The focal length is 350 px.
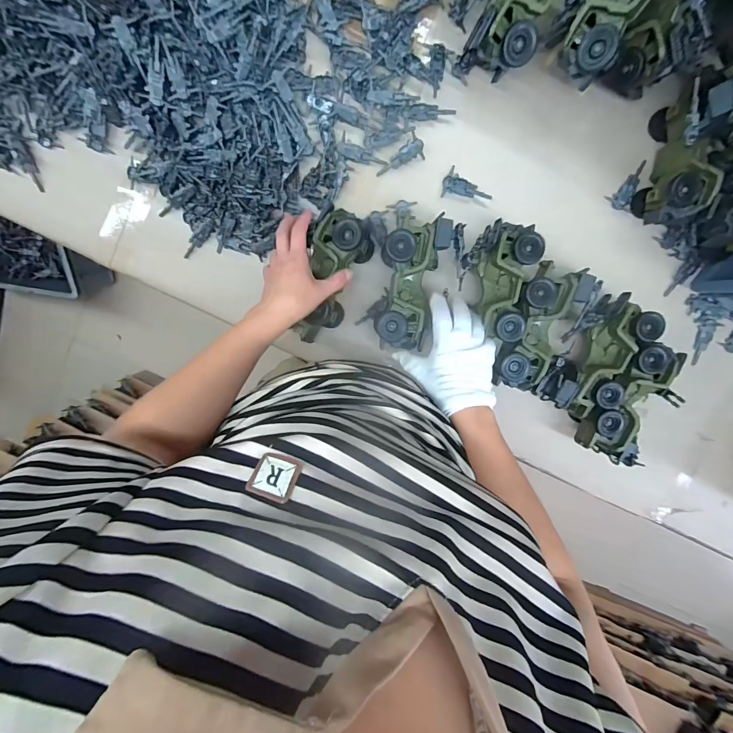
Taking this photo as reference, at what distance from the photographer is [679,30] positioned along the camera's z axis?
45.7 cm

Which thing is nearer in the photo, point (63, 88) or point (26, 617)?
point (26, 617)

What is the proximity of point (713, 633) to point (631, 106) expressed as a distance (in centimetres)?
226.1

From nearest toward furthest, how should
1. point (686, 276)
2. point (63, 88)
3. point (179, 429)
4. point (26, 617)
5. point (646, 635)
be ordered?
point (26, 617) < point (179, 429) < point (63, 88) < point (686, 276) < point (646, 635)

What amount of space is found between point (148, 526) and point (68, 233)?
0.630 metres

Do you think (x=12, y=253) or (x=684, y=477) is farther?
(x=12, y=253)

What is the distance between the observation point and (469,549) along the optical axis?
218mm

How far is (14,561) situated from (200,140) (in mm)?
567

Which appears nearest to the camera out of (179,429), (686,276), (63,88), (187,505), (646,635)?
(187,505)

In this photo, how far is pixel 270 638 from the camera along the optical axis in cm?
14.6

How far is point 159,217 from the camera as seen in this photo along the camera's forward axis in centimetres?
55.4

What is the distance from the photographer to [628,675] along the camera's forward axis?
3.858ft

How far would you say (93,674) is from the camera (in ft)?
0.386

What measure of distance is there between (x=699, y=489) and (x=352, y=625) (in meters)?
0.824

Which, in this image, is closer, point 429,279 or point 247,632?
point 247,632

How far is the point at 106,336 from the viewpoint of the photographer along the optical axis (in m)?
1.337

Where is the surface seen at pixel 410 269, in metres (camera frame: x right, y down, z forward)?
(0.062, -0.138, 0.497)

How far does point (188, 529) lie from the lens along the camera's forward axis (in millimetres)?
171

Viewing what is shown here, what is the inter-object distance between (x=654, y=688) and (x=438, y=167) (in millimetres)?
1727

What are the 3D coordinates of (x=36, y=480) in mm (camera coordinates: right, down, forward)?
(-200, 69, 212)

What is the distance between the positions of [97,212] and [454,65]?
593 millimetres

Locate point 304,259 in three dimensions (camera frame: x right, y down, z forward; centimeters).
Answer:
(-8.1, -13.8, 45.1)

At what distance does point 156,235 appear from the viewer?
0.563 metres
